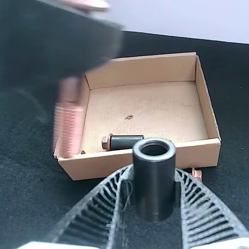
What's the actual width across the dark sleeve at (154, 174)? I'd put it at 1.8 centimetres.
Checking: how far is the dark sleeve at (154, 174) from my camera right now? Depth: 11.0 centimetres.
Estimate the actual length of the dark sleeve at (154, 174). Maybe 4.0 centimetres.
